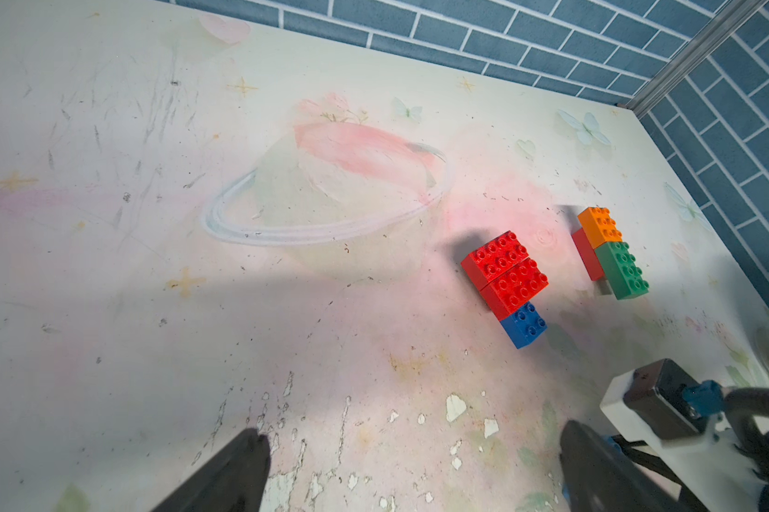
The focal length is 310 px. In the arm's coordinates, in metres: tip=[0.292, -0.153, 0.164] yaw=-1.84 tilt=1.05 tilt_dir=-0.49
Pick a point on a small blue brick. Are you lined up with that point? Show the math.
Small blue brick: at (523, 325)
Where the gripper would land if it went straight down: (334, 444)
Error right in the image ≈ 0.158 m
Error up in the image ≈ 0.090 m
Image right, in the arm's axes = (cos(yaw), sin(yaw)) = (cos(-1.84), sin(-1.84)) = (-0.266, -0.964)
Image up, in the arm's axes = (-sin(yaw), cos(yaw)) = (0.964, -0.266)
Move = error right × image right + error up × image up = 0.158 × (-0.266, -0.964) + 0.090 × (0.964, -0.266) = (0.045, -0.176) m
Goal = tip + move = (0.292, -0.153) + (0.045, -0.176) = (0.337, -0.329) m
Distance to move = √(0.045² + (-0.176)²) = 0.182 m
Lined up (within 0.02 m)? 0.182 ≥ 0.02, so no
